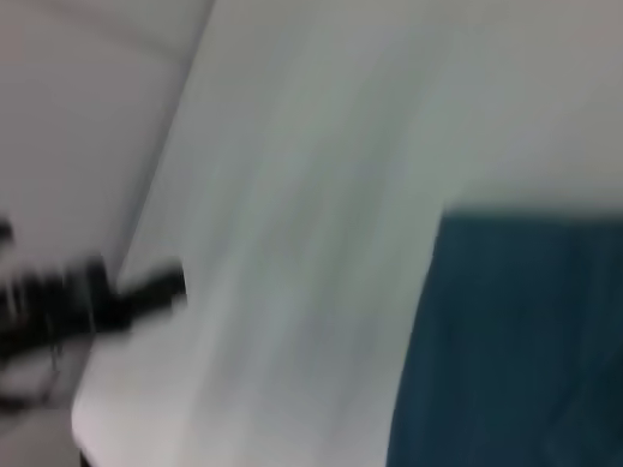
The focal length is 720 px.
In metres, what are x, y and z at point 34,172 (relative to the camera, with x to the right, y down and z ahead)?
(-0.293, -0.065, 0.788)

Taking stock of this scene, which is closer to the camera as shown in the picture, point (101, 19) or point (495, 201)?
point (495, 201)

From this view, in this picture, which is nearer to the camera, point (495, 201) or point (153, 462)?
point (495, 201)

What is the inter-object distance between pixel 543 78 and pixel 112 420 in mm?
518

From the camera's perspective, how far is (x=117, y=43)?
806 millimetres

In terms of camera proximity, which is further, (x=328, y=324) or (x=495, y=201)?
(x=328, y=324)

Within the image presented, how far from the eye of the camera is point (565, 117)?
0.363 meters

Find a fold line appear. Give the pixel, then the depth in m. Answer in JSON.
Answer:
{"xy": [570, 369], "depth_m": 0.321}

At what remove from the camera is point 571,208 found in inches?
13.55

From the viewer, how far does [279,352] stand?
0.510 meters

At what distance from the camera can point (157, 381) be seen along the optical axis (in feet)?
2.140

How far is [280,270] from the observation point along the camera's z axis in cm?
54.1

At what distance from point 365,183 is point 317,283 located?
7.6 centimetres

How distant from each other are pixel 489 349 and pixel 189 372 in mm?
319

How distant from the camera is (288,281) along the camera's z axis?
52.8 cm

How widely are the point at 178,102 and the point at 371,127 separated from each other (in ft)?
1.240

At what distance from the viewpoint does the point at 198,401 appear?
0.582 meters

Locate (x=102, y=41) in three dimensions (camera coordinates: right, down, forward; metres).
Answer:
(-0.224, -0.206, 0.798)
